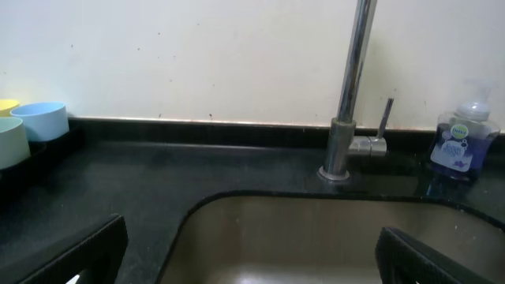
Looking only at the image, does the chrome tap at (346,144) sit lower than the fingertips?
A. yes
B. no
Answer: B
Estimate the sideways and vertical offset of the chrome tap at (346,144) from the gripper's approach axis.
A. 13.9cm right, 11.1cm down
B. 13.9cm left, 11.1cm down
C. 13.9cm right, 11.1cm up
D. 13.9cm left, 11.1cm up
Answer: A
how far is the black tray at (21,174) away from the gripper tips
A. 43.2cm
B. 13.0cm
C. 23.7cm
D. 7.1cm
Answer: A
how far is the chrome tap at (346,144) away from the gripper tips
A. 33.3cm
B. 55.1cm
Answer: A
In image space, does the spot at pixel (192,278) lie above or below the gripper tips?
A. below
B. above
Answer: A
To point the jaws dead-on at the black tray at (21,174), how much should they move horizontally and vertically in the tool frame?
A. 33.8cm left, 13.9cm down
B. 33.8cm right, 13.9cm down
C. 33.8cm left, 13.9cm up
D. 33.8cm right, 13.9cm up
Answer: A
